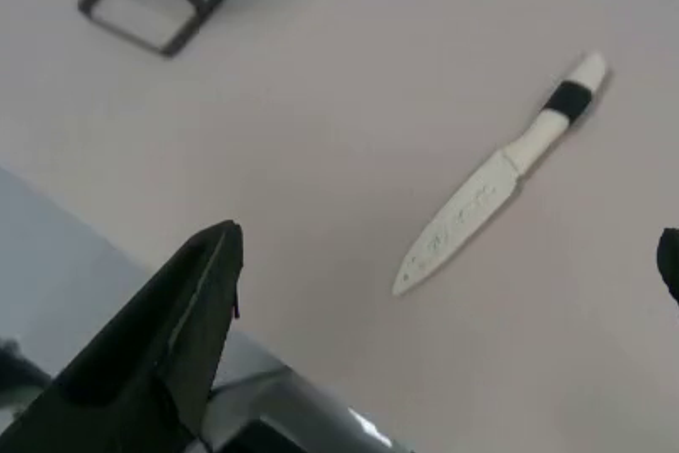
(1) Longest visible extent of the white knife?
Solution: approx. 0.200 metres
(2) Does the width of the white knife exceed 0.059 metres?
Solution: no
